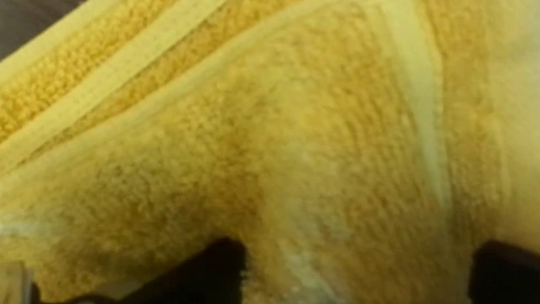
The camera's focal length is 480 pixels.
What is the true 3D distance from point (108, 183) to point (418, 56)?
9.2 cm
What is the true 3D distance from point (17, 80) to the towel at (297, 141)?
8.0 cm
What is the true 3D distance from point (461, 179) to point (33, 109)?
12.2 cm
